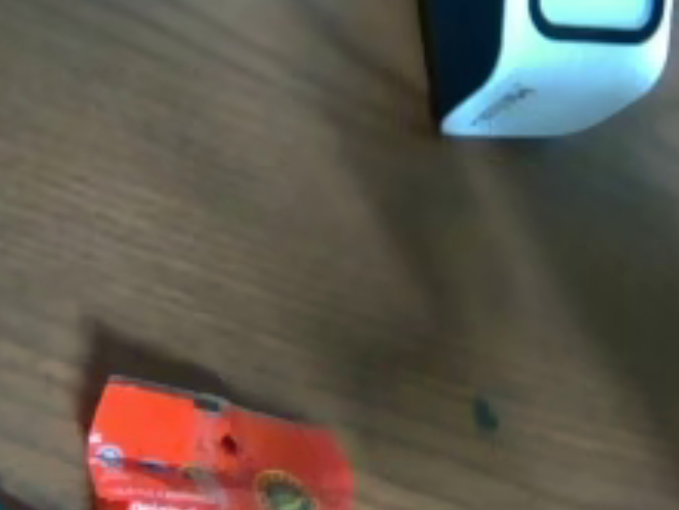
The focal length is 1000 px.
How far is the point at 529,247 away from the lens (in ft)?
1.60

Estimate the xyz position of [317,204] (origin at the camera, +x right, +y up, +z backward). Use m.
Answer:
(-0.011, 0.022, -0.432)

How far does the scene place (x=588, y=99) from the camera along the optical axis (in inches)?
18.19

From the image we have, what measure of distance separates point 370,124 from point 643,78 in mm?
114

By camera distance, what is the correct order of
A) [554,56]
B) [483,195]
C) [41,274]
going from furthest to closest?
[483,195]
[554,56]
[41,274]

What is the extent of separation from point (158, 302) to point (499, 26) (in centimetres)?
17.6

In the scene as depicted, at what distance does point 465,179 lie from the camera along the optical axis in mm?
476

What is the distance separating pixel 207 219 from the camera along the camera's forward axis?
15.83 inches

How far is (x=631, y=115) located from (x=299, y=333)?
0.739 feet

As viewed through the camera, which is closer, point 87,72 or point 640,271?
point 87,72

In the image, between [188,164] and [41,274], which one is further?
[188,164]

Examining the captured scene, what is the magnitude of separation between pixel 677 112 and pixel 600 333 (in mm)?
133

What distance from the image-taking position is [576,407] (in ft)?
1.60

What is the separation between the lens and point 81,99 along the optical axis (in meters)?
0.38

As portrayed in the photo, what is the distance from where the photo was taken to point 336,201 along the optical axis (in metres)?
0.44

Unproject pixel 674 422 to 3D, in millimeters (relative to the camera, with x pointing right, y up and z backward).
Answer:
(151, -78, -516)

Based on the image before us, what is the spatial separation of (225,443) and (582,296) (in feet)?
0.68

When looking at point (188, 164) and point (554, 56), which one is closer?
point (188, 164)

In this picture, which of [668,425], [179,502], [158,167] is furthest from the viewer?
[668,425]

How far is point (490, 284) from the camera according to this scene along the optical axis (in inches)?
18.62

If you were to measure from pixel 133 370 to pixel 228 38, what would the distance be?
0.485ft

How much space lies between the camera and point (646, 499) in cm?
49.8

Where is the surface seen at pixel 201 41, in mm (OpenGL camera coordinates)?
(-58, 90, -416)
